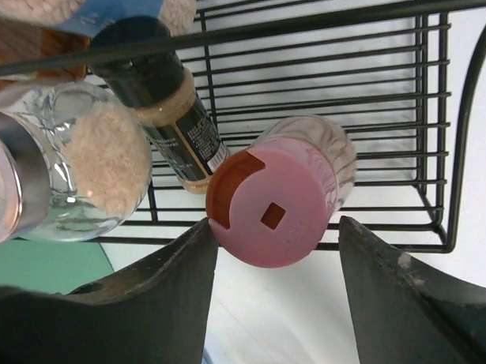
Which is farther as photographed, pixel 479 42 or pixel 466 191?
pixel 466 191

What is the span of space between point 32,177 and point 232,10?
268 millimetres

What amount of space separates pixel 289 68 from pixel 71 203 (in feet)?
0.80

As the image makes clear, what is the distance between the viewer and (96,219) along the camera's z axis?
22.3cm

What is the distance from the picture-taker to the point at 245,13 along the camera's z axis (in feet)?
1.15

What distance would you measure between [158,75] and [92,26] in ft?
0.12

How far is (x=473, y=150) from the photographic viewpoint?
30.7cm

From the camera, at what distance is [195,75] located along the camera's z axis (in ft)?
1.25

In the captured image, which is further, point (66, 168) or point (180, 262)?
point (66, 168)

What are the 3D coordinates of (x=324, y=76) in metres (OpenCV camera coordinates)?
(0.083, -0.107, 0.337)

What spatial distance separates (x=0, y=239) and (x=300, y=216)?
0.16 m

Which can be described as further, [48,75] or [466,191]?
[466,191]

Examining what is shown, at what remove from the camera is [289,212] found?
0.398 ft

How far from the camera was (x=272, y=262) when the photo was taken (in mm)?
128

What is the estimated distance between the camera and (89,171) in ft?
0.69

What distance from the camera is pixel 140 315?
6.8 centimetres

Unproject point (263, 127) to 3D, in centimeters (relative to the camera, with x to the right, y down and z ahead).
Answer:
(2.4, -6.0, 37.3)
